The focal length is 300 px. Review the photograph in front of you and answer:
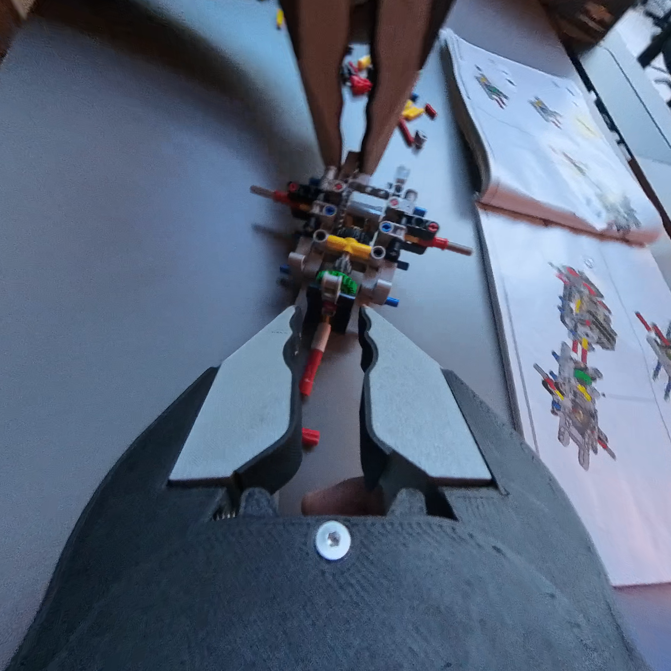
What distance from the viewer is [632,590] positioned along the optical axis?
0.538 ft

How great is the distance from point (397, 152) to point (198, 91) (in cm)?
16.0

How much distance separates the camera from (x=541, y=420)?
18.6cm

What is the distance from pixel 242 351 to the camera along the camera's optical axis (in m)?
0.102

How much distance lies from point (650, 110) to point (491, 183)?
0.440 meters

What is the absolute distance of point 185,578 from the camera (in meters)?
0.045

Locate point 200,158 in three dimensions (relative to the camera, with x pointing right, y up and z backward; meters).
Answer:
(-0.091, 0.118, -0.196)

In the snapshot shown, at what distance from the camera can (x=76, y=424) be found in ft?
0.413

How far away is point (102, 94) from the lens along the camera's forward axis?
0.636 ft

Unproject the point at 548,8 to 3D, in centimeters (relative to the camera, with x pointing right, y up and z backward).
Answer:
(33.7, 51.9, -47.7)

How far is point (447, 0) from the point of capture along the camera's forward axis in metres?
0.140

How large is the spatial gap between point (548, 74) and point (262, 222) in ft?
1.491

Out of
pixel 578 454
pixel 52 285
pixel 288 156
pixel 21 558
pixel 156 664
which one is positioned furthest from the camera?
pixel 288 156

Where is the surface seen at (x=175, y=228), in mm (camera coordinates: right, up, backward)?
(-94, 63, -173)

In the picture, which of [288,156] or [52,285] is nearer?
[52,285]

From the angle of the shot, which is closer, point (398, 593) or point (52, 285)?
point (398, 593)

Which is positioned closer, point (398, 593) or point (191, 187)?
point (398, 593)

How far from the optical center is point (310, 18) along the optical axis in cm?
14.2

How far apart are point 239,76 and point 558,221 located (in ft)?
0.962

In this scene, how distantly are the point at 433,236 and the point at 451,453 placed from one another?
12.8cm

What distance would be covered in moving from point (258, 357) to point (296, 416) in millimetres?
30

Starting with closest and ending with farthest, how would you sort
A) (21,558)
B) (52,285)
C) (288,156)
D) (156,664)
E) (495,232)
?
(156,664) < (21,558) < (52,285) < (288,156) < (495,232)

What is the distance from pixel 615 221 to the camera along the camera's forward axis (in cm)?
27.3
